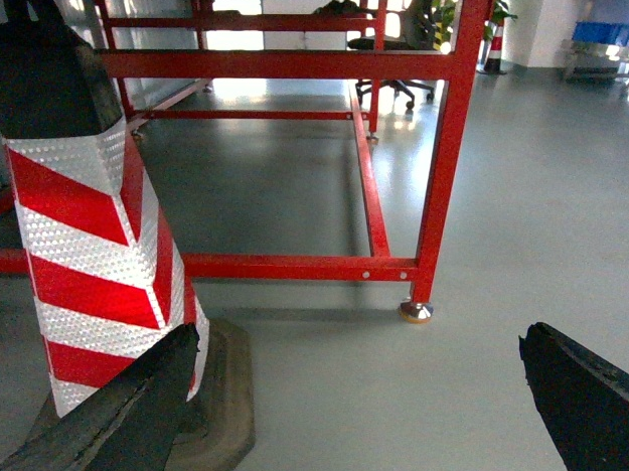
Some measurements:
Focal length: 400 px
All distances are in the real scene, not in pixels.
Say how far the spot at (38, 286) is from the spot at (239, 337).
About 0.404 meters.

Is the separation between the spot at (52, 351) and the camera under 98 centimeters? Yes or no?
Yes.

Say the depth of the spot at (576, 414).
About 0.080 meters.

